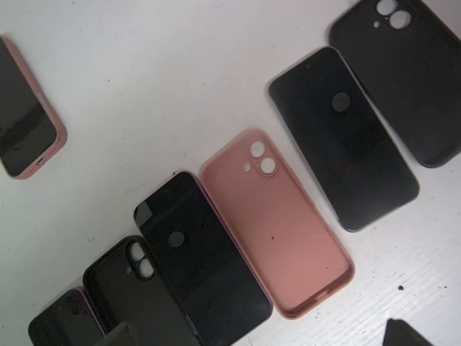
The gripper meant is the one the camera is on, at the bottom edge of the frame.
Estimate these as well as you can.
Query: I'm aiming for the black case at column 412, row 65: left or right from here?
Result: right
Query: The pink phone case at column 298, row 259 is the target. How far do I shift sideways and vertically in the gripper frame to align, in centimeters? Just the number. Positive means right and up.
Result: [3.4, -6.3]
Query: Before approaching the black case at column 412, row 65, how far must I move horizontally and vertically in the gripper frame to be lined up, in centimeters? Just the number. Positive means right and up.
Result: [13.4, 7.9]
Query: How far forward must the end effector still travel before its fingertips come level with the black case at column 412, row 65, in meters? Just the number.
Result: 0.181
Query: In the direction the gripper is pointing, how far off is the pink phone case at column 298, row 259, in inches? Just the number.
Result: 4.5
